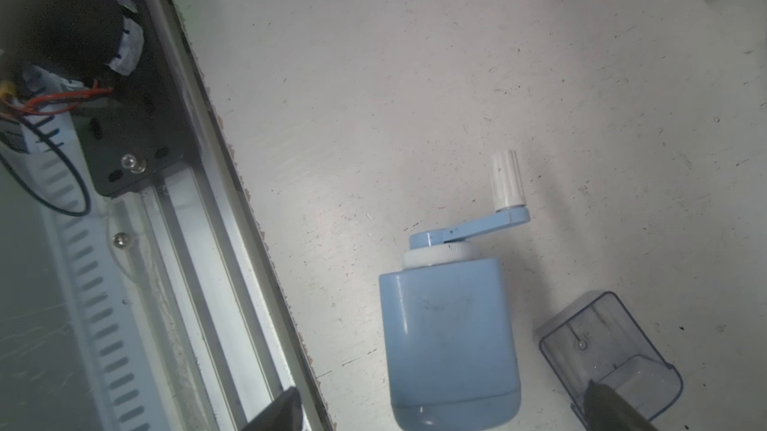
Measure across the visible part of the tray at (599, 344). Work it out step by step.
Real size: about 6.0 cm
Opposite edges: (567, 395), (646, 336)
Size in pixels = sqrt((646 - 567)^2 + (395 - 336)^2) = 99 px
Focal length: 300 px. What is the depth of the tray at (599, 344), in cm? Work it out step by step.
Distance = focal length * real size / size in pixels = 300 * 6.0 / 99 = 18.2 cm
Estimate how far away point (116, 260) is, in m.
0.21
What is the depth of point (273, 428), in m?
0.08
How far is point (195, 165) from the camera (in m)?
0.21
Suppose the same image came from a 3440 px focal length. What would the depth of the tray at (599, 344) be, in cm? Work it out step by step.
Distance = focal length * real size / size in pixels = 3440 * 6.0 / 99 = 208.5 cm
